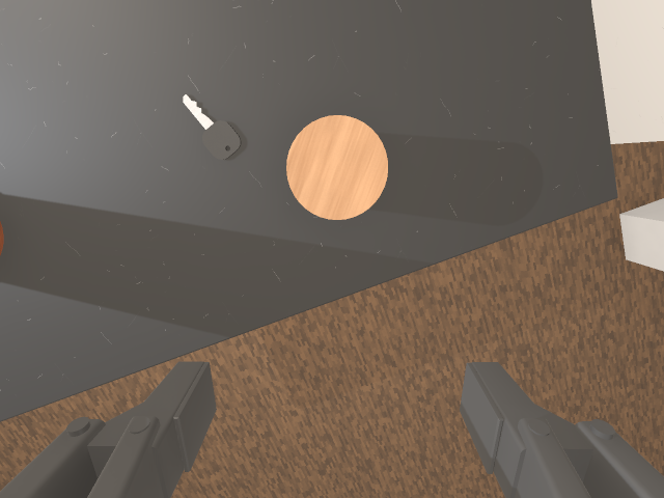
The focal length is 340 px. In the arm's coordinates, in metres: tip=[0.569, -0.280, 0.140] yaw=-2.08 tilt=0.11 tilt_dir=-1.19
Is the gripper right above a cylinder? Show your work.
Cylinder: at (337, 167)
Going straight down, the gripper lands at: (321, 247)
Offset right in the picture ≈ 0.007 m
Offset up in the picture ≈ 0.069 m
Picture right, in the arm's axes = (cos(yaw), sin(yaw)) = (cos(-2.08), sin(-2.08)) = (-0.487, -0.873)
Picture up, in the arm's axes = (-sin(yaw), cos(yaw)) = (0.873, -0.487)
Move = offset right × picture right + offset up × picture up = 0.007 × (-0.487, -0.873) + 0.069 × (0.873, -0.487) = (0.057, -0.040) m
Goal = tip + move = (0.569, -0.280) + (0.057, -0.040) = (0.626, -0.320) m
Length of the move = √(0.057² + (-0.040)²) = 0.070 m
Lined up (within 0.02 m)? 0.070 ≥ 0.02, so no
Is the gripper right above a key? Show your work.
Key: at (215, 133)
Going straight down, the gripper lands at: (321, 247)
Offset right in the picture ≈ -0.083 m
Offset up in the picture ≈ 0.095 m
Picture right, in the arm's axes = (cos(yaw), sin(yaw)) = (cos(-2.08), sin(-2.08)) = (-0.487, -0.873)
Picture up, in the arm's axes = (-sin(yaw), cos(yaw)) = (0.873, -0.487)
Move = offset right × picture right + offset up × picture up = -0.083 × (-0.487, -0.873) + 0.095 × (0.873, -0.487) = (0.123, 0.026) m
Goal = tip + move = (0.569, -0.280) + (0.123, 0.026) = (0.692, -0.254) m
Length of the move = √(0.123² + 0.026²) = 0.126 m
Lined up (within 0.02 m)? 0.126 ≥ 0.02, so no
